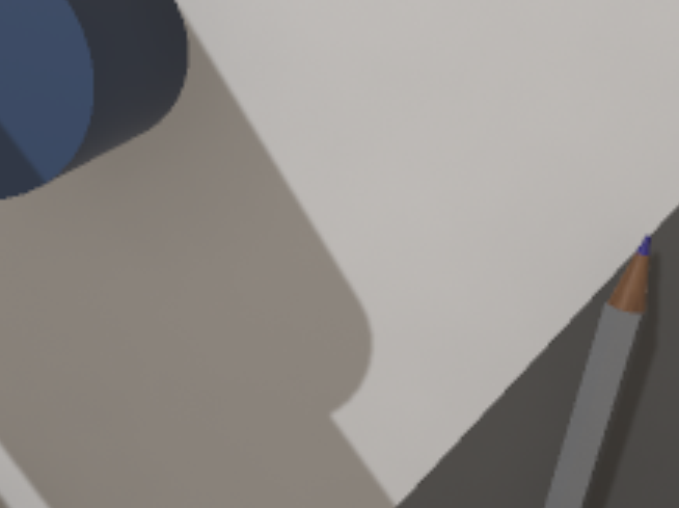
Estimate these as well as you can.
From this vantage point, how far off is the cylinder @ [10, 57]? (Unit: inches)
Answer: 6.5
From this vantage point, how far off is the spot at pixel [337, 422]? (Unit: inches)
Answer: 9.5
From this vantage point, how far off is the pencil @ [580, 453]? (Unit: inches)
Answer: 9.0
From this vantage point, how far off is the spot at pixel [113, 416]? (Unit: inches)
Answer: 9.8
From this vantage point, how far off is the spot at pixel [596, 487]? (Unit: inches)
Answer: 9.4
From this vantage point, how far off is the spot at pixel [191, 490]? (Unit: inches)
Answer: 9.9
